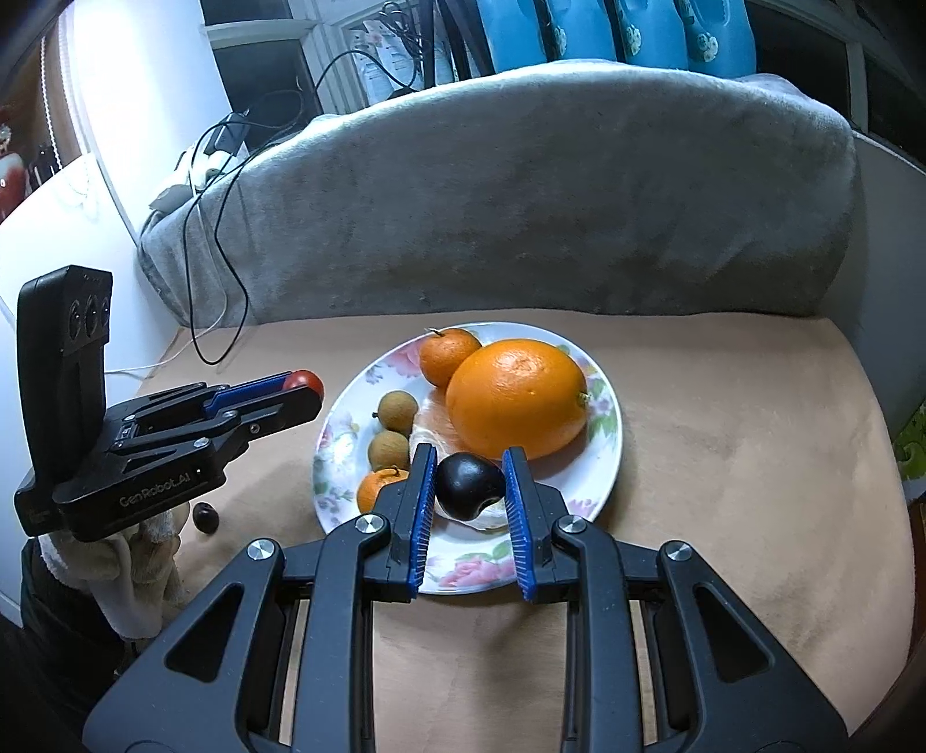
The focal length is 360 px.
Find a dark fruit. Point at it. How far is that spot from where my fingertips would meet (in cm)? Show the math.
Where the fingertips would meet: pixel (468, 463), depth ≈ 12.9 cm
Dark fruit: pixel (469, 486), depth ≈ 10.9 cm
Ahead = object depth - fingertip depth = 10.9 - 12.9 = -2.0 cm
Right of the fingertips ≈ 0.0 cm
Down from the fingertips ≈ 0.2 cm
Total distance = √(ahead² + right² + down²) = √((-2.0)² + 0.0² + 0.2²) = 2.0 cm
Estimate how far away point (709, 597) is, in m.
0.05
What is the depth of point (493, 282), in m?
0.28
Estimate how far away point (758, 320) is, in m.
0.21
